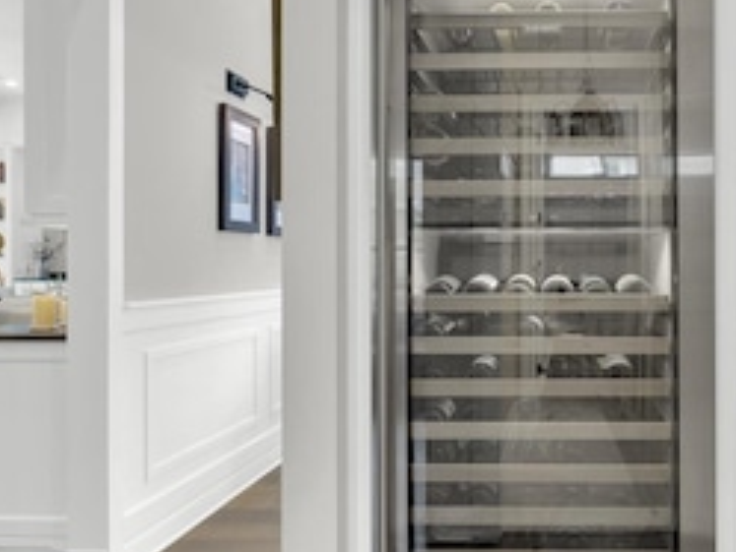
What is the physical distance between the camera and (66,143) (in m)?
4.13

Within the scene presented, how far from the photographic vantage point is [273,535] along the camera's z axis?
4371 mm

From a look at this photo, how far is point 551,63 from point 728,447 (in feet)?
3.13

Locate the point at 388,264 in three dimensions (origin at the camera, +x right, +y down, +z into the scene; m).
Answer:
(0.05, -0.03, 2.23)

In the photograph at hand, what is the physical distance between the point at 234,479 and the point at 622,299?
3286mm

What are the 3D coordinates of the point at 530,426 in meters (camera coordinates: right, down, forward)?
(0.38, 0.35, 2.27)

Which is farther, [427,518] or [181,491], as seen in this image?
[181,491]

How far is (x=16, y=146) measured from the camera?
11778mm

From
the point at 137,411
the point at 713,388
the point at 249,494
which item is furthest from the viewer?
the point at 249,494

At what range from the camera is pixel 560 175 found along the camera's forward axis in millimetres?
2231

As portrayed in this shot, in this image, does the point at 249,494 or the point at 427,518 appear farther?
the point at 249,494

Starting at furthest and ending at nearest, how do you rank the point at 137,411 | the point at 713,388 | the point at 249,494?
the point at 249,494
the point at 137,411
the point at 713,388

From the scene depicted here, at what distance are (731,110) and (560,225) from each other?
465mm

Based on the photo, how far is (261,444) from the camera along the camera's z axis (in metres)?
5.48

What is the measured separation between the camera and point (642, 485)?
2.21 metres

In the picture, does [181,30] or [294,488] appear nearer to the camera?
[294,488]

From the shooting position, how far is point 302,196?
2.15 meters

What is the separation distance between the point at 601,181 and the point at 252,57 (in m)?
3.67

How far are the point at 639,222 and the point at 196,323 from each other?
2808 mm

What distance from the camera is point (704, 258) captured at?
6.87ft

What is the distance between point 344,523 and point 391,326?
44cm

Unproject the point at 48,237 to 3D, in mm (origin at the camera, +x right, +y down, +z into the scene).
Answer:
(-2551, -327, 8787)

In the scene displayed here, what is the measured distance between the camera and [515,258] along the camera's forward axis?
227 cm
